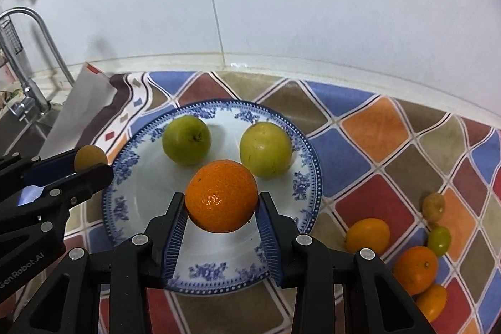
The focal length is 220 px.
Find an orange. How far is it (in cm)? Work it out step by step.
Location: (221, 195)
Edge pixels: (185, 196), (257, 196)
Size in the image = 257 − 185 = 72 px
True size ≈ 3.6 cm
Distance from the camera = focal length × true size / size in the image = 220 × 3.6 / 72 = 11.0 cm
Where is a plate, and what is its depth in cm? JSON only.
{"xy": [215, 262], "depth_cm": 15.1}
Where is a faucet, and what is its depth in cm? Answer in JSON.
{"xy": [35, 97], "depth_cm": 40.1}
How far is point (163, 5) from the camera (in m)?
0.24
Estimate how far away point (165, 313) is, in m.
0.13
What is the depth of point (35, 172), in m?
0.12
